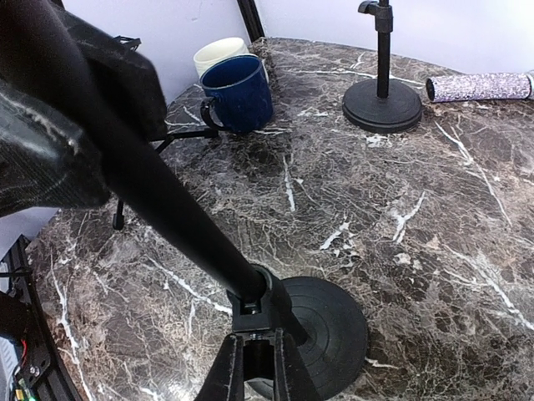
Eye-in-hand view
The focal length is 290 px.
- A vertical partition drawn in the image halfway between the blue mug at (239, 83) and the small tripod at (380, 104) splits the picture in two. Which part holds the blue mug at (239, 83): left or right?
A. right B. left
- B. left
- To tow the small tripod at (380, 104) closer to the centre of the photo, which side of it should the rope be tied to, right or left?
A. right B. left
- B. left
